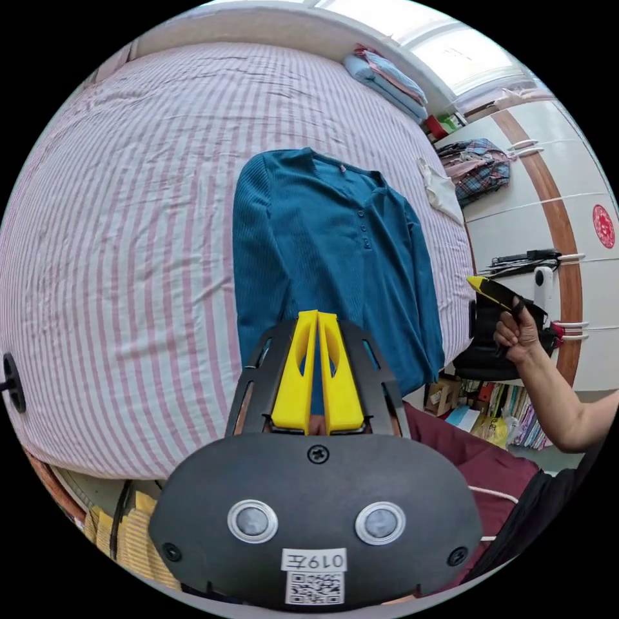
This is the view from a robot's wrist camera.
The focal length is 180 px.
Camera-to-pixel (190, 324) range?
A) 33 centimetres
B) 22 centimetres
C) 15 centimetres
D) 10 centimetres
A) 33 centimetres
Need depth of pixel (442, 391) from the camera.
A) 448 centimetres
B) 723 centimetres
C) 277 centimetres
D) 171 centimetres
D) 171 centimetres
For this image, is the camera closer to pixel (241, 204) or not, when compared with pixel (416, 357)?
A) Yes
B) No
A) Yes
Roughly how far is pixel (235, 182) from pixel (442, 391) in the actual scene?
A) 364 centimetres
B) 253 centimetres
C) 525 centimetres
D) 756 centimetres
B) 253 centimetres
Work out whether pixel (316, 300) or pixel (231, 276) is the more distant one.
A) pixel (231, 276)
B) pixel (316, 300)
B) pixel (316, 300)
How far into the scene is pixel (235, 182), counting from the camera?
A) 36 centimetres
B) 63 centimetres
A) 36 centimetres
